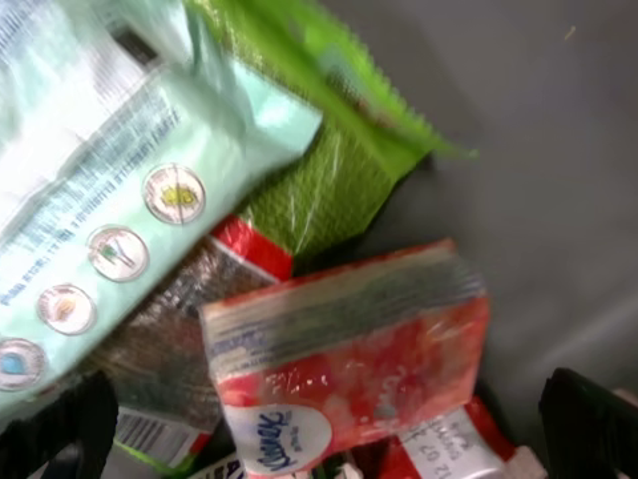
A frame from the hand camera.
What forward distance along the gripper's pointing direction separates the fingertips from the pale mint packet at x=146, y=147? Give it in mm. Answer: 19
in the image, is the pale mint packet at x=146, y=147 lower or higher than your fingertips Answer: Higher.
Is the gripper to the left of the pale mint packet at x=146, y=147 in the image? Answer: No.
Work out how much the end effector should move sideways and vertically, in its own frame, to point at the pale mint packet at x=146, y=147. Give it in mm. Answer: 38 to the left / 50 up
